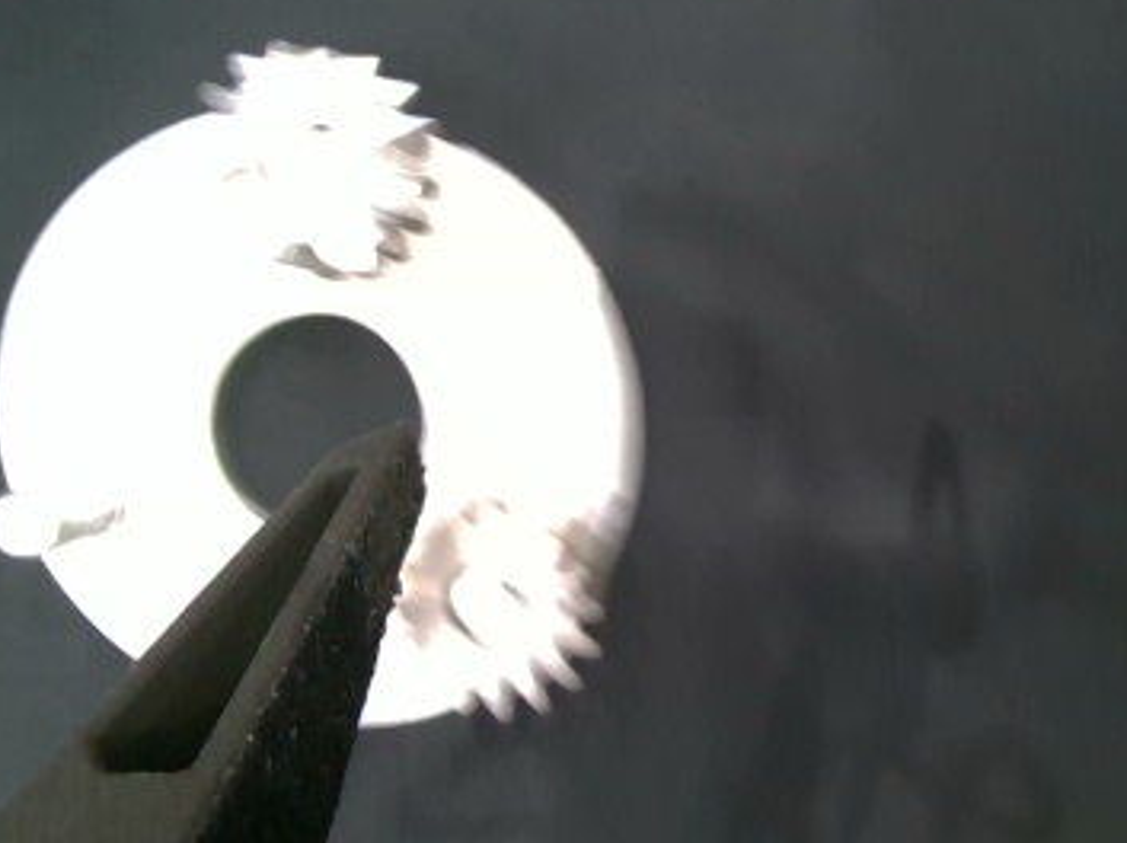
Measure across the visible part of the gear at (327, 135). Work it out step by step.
True size ≈ 4.4 cm
Endpoints: (292, 46), (379, 265)
Apparent size = √((379 − 292)² + (265 − 46)²) = 236 px
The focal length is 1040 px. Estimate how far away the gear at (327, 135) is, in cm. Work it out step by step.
Depth = focal length × true size / apparent size = 1040 × 4.4 / 236 = 19.4 cm
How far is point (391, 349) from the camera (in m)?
0.236
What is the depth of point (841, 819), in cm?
25.7
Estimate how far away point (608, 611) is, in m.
0.247
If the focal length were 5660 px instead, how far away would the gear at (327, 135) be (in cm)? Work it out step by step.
Depth = focal length × true size / apparent size = 5660 × 4.4 / 236 = 105.5 cm
